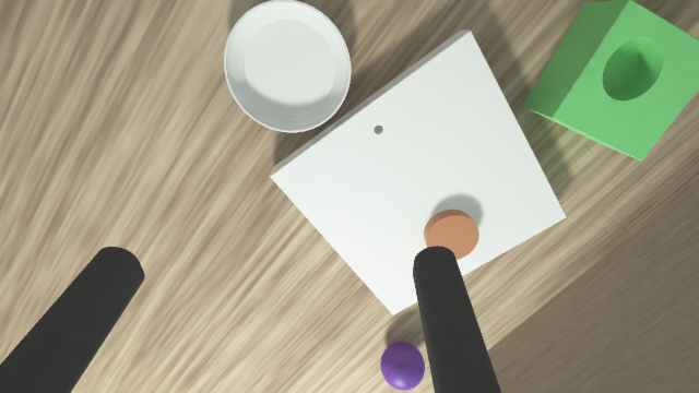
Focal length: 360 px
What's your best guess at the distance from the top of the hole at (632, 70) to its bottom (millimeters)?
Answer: 18 mm.
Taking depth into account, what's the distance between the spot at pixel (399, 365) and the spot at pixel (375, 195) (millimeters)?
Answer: 156 mm.
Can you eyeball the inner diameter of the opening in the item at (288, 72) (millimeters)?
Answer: 75 mm.
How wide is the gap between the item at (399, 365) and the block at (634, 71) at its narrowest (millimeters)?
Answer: 217 mm.
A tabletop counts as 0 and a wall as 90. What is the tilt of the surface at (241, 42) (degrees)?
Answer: 44 degrees.
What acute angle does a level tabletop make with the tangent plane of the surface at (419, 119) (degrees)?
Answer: 0 degrees.
